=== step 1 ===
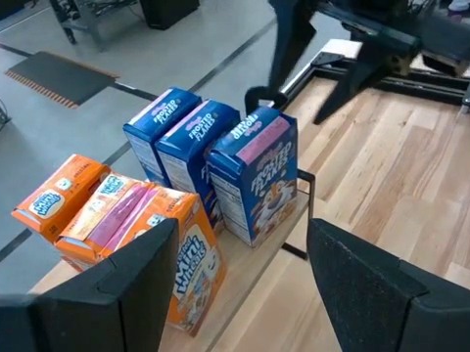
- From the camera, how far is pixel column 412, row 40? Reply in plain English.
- Its depth is about 214mm.
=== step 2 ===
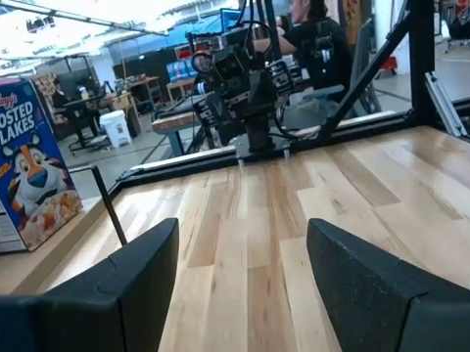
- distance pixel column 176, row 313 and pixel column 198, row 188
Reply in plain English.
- I'd say 353mm.
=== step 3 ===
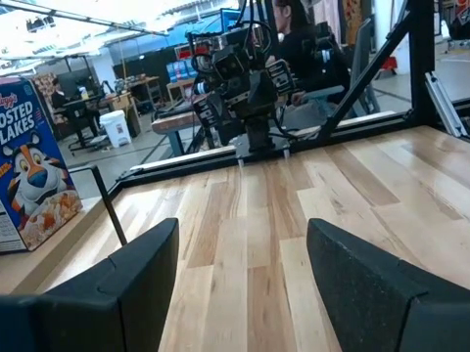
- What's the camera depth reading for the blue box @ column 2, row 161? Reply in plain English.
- Depth: 214mm.
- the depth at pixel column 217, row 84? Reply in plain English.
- Looks like 583mm.
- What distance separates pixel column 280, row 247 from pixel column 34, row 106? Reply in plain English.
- Just about 319mm.
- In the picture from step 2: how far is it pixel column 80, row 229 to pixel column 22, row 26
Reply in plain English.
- 5883mm
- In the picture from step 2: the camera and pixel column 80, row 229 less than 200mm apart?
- nope
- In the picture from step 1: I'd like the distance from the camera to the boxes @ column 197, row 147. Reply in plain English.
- Roughly 258mm.
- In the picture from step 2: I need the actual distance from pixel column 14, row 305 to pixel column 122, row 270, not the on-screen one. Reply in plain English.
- They're about 34mm apart.
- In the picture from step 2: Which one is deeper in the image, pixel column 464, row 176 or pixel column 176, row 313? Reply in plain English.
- I'd go with pixel column 464, row 176.
